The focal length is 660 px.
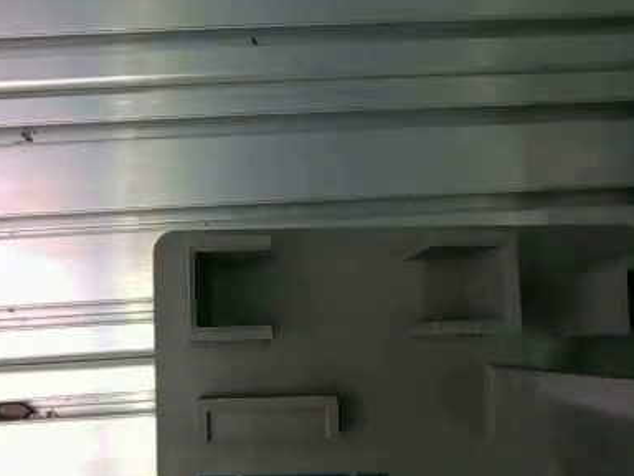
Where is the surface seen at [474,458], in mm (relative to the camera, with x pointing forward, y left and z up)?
(280, -68, -95)

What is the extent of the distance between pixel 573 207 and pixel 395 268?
0.293 ft

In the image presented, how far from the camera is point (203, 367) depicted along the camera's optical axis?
270mm

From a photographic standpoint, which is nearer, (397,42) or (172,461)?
(172,461)

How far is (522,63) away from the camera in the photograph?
0.315m

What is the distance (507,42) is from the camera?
1.034ft

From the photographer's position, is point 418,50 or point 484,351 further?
point 418,50

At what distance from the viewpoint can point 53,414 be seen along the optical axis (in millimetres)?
267

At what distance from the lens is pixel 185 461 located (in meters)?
0.262

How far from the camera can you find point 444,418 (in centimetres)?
28.0

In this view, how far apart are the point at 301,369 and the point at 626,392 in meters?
0.129

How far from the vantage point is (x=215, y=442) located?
0.256m

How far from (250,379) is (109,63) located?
15.2 centimetres

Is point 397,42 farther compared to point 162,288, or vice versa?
point 397,42

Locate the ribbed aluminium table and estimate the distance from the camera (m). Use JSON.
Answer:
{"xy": [309, 66], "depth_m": 0.302}

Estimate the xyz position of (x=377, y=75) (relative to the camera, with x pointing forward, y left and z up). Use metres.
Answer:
(0.306, -0.026, 0.072)

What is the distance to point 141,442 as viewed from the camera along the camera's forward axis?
0.267m

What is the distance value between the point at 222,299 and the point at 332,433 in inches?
2.85
